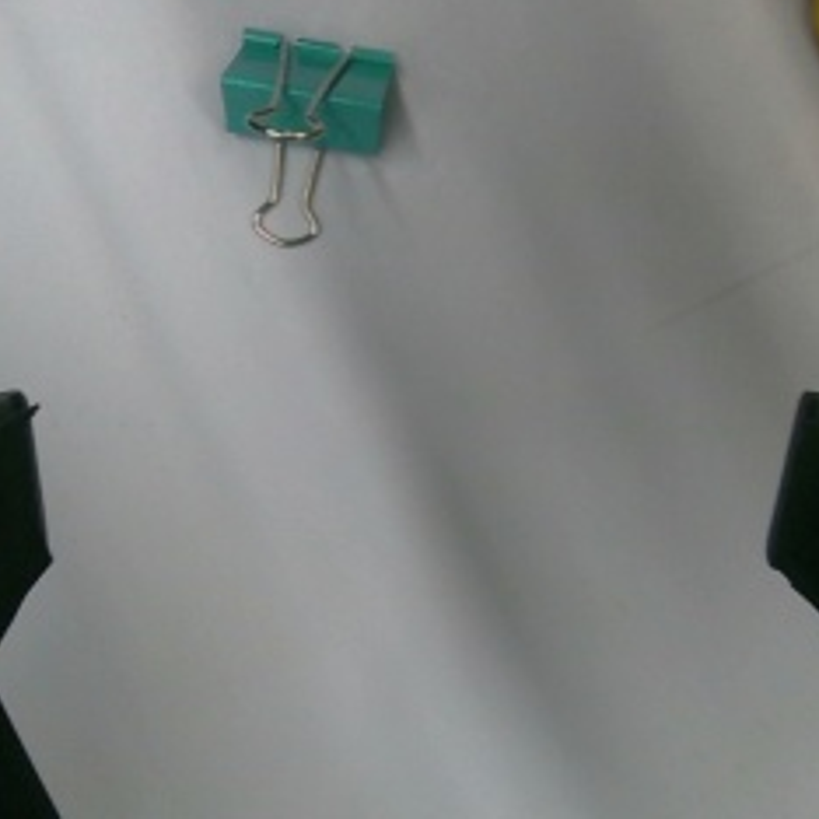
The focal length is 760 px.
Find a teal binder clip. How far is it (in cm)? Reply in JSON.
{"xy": [302, 89], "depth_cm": 19.2}
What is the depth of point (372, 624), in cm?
21.7
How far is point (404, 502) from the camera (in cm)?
21.5
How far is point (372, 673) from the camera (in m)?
0.218
